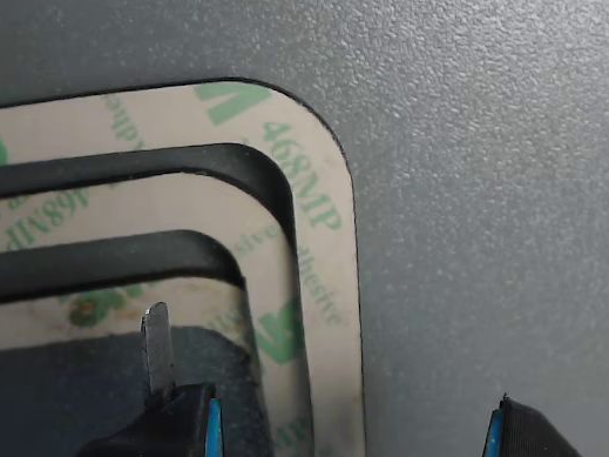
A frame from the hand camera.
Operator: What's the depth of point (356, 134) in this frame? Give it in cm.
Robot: 16.0
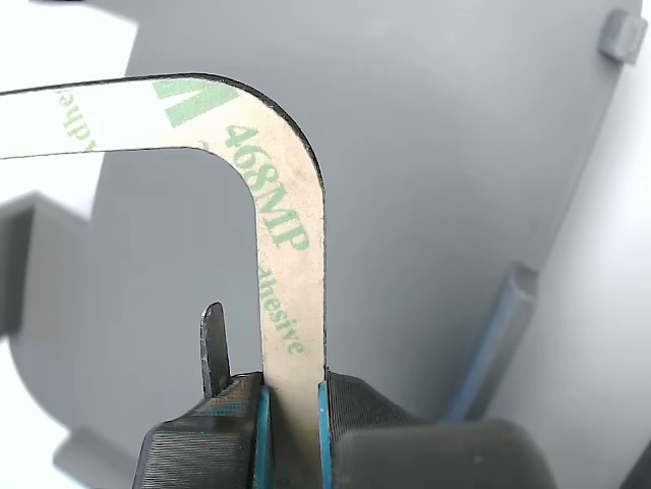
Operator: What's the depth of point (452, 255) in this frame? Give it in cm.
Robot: 19.0
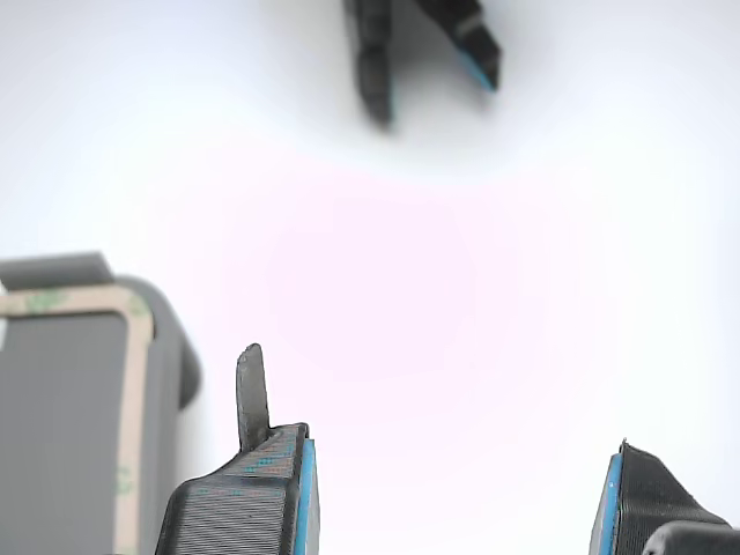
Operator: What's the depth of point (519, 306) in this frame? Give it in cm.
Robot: 38.2
